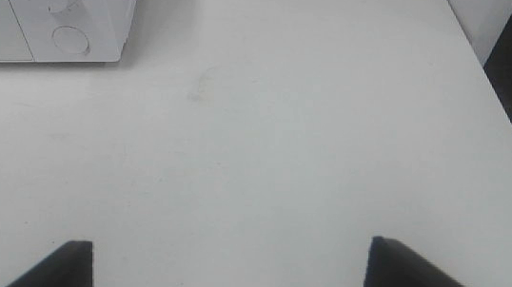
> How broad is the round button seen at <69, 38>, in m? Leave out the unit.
0.035
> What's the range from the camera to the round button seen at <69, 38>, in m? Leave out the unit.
0.492
